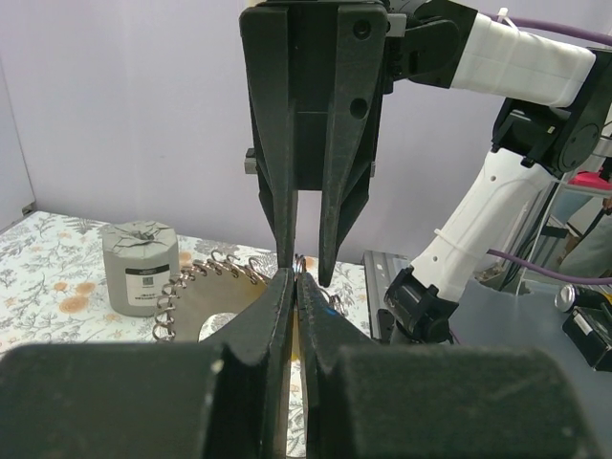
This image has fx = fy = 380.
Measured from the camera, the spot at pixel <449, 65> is 28.8 centimeters away.
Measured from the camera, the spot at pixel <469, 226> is 45.7 centimeters away.
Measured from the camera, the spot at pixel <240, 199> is 77.9 centimeters away.
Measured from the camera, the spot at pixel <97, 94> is 70.6 centimeters away.
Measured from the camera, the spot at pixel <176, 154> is 74.6 centimeters away.
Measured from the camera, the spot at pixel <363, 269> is 77.7 centimeters away.
